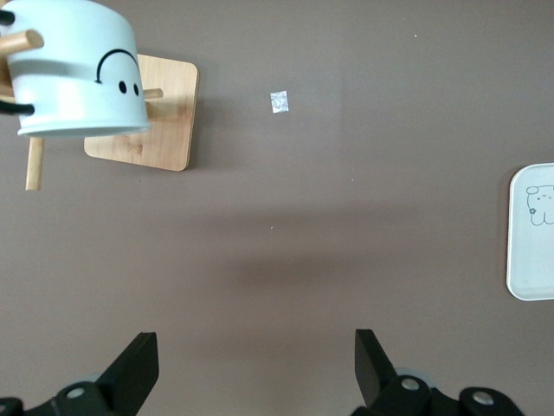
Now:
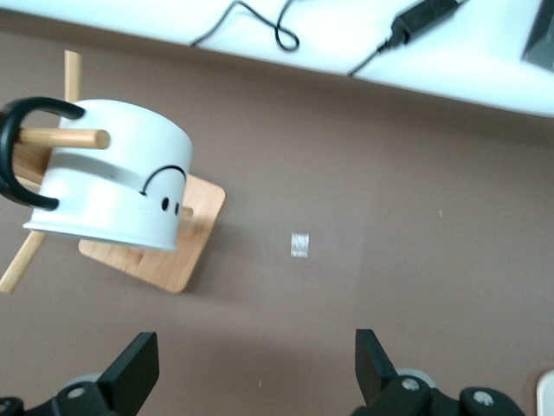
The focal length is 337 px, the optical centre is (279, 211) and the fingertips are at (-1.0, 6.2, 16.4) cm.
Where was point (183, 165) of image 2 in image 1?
[126, 47]
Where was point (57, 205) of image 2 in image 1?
[34, 109]
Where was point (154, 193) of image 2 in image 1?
[108, 79]
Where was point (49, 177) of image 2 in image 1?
[16, 86]
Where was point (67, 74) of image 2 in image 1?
out of view
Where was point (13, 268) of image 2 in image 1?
[31, 170]
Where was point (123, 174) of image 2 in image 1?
[74, 68]
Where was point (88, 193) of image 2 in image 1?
[54, 92]
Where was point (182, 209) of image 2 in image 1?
[147, 90]
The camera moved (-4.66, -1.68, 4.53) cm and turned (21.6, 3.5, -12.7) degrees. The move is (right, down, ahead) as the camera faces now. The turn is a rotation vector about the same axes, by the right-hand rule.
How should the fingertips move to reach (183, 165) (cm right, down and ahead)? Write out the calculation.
Same point in image 1: (126, 47)
Lens distortion: small
Corrected for the turn = (126, 47) rotated by (-21.6, -3.5, 12.7) degrees = (143, 154)
Disparity in x = 143 - 183 = -40 px
Pixels from centre = 143 - 279 = -136 px
Depth = (focal length × move right - pixels from centre × move ahead) / disparity = (337 × (-4.66) - (-136) × 4.53) / (-40) = (-1570.42 - (-616.08)) / (-40) = -954.34 / (-40) = 23.9 cm
Right of the camera = (x - centre x) × depth / focal length = (183 - 279) × 23.9 / 337 = -6.8 cm
Down from the camera = (y - centre y) × depth / focal length = (165 - 211) × 23.9 / 337 = -3.3 cm
From the fingertips = (right, down, depth) - fingertips = (-6.8, -3.3, 23.9) - (-1.0, 6.2, 16.4) = (-5.8, -9.5, 7.5) cm
Between the fingers? no
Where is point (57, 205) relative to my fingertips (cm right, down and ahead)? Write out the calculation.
Same point in image 1: (34, 109)
Lens distortion: small
Corrected for the turn = (34, 109) rotated by (-21.6, -3.5, 12.7) degrees = (34, 185)
Disparity in x = 34 - 57 = -23 px
Pixels from centre = 34 - 279 = -245 px
Depth = (focal length × move right - pixels from centre × move ahead) / disparity = (337 × (-4.66) - (-245) × 4.53) / (-23) = (-1570.42 - (-1109.85)) / (-23) = -460.57 / (-23) = 20.0 cm
Right of the camera ≈ -13.4 cm
Down from the camera ≈ -0.4 cm
From the fingertips = (right, down, depth) - fingertips = (-13.4, -0.4, 20.0) - (-1.0, 6.2, 16.4) = (-12.4, -6.6, 3.6) cm
Between the fingers? no
